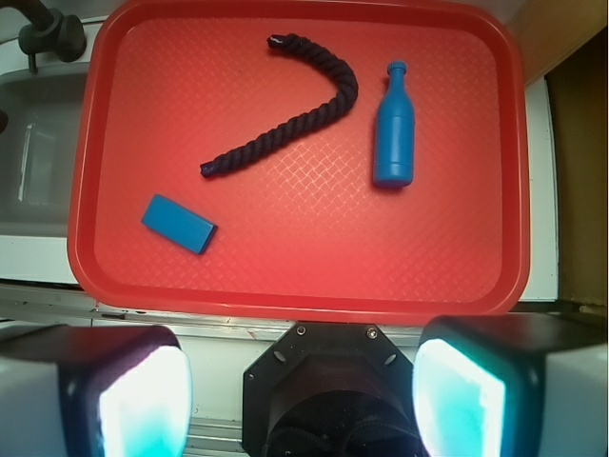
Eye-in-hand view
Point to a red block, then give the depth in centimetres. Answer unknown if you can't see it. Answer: unknown
